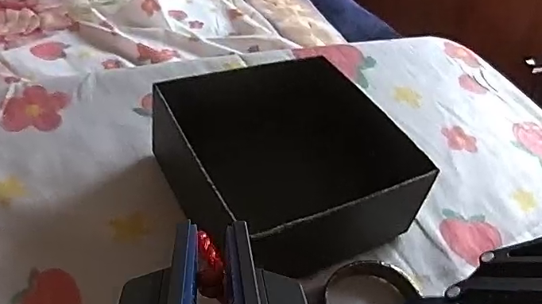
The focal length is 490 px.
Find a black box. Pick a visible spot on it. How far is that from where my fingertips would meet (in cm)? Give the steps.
Where the fingertips would meet: at (211, 241), depth: about 13.1 cm
Black box: at (285, 149), depth: about 33.9 cm
Forward = object depth - fingertip depth = 33.9 - 13.1 = 20.8 cm
Right of the fingertips: about 5.2 cm
Down from the fingertips: about -1.0 cm
Total distance = sqrt(forward^2 + right^2 + down^2) = sqrt(20.8^2 + 5.2^2 + (-1.0)^2) = 21.5 cm
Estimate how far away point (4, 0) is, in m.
1.09
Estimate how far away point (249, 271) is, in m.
0.10
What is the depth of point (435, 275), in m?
0.26
